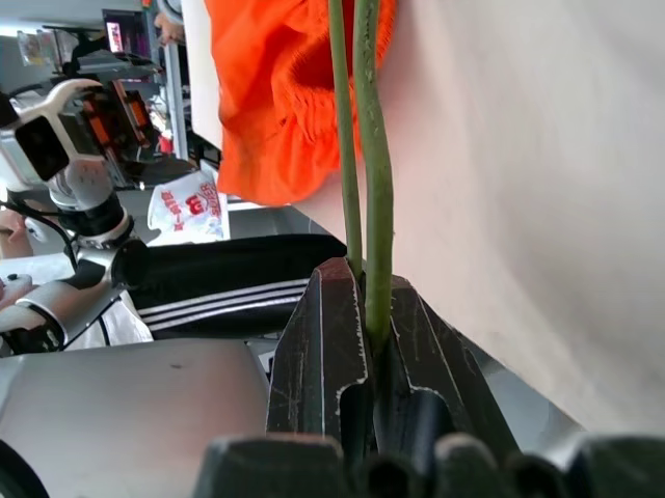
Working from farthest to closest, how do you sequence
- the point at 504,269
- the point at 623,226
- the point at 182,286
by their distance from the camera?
1. the point at 182,286
2. the point at 504,269
3. the point at 623,226

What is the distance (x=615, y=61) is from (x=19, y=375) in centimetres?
37.9

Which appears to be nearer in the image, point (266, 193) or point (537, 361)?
point (537, 361)

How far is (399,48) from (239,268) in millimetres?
749

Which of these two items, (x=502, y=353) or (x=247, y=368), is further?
(x=247, y=368)

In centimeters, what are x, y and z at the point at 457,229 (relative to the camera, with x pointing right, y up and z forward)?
(5.1, 0.7, 16.1)

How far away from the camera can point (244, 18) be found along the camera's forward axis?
0.295 meters

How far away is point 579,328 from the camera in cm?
11.9

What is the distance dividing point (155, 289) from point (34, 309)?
0.453 m

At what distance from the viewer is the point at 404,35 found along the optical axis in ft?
0.562

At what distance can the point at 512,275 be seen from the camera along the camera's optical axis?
0.139m

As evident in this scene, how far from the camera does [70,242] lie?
41.7 centimetres

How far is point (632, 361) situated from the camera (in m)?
0.106

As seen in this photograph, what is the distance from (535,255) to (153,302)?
0.807 m

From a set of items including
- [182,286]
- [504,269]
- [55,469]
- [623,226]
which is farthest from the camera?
[182,286]

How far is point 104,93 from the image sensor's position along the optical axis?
0.980 feet

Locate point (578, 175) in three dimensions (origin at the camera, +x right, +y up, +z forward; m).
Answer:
(0.069, 0.020, 0.112)

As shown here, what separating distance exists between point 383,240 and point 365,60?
3.2 cm

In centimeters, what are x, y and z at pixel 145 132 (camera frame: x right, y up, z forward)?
(-14.2, 9.2, 32.2)

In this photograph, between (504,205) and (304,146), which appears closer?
(504,205)

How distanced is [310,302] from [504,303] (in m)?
0.099

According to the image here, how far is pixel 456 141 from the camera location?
0.154 metres

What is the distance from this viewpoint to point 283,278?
0.893 meters
